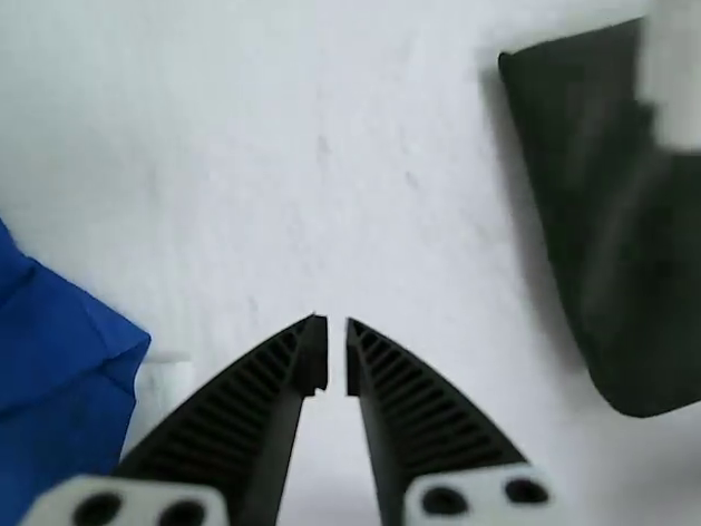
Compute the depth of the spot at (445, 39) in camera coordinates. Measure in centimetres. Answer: Roughly 20.6cm.
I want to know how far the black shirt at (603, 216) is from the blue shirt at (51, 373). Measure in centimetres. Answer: Roughly 24.5cm.
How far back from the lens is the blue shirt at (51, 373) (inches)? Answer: Roughly 8.6in.
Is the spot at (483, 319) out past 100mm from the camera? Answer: Yes.
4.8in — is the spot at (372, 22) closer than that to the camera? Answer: No.
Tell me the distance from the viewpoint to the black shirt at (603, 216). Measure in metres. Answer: Roughly 0.214m.
